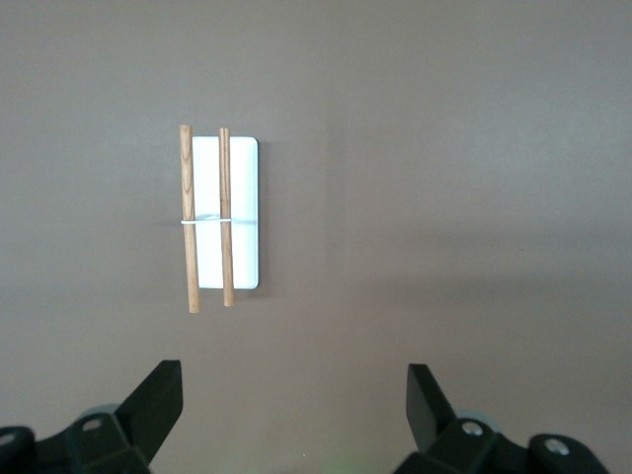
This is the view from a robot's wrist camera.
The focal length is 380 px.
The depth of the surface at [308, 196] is 0.610 m.
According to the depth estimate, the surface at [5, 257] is 0.632 m from the camera.
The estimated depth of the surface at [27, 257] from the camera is 0.631 m.
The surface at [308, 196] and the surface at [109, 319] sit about 0.397 m from each other.
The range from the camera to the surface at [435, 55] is 0.578 m.
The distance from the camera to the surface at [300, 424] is 0.664 m.
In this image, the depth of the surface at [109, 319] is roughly 0.644 m.
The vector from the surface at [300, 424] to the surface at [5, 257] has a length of 0.572 m.
